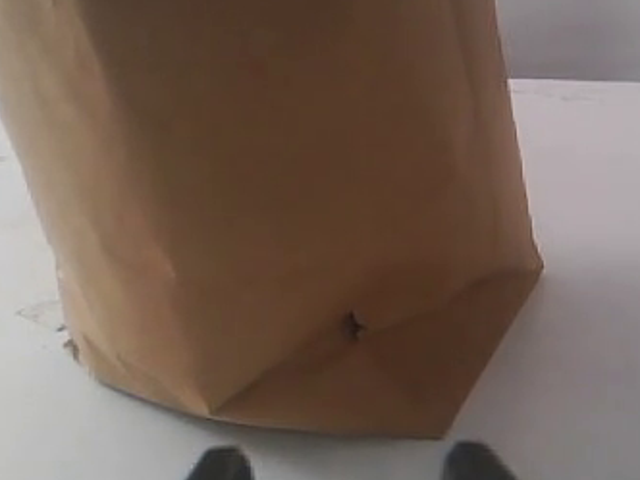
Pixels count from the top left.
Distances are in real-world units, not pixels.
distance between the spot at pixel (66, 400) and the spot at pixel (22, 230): 20 centimeters
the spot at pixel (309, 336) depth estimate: 38 centimeters
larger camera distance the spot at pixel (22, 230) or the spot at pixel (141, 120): the spot at pixel (22, 230)
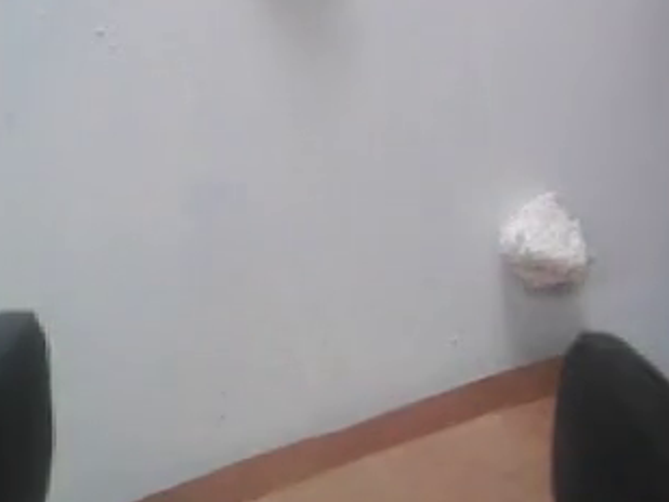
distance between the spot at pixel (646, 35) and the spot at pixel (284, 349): 11 centimeters
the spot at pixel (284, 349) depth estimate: 23 centimeters
